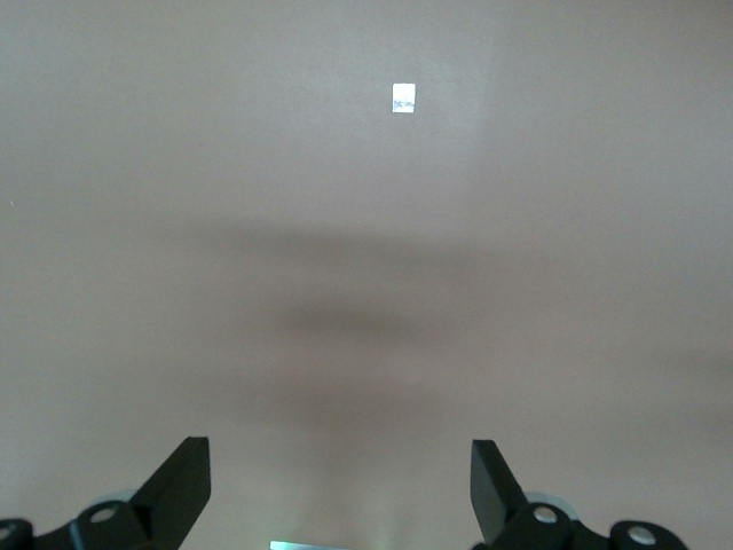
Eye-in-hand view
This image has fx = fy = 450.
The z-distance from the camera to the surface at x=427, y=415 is 60.7 centimeters.
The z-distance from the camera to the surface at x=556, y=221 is 52.9 centimeters.
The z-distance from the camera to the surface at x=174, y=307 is 56.4 centimeters.
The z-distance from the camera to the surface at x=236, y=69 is 48.3 centimeters.
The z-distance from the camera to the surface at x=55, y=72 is 48.6 centimeters.
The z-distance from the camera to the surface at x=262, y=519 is 66.2 centimeters.
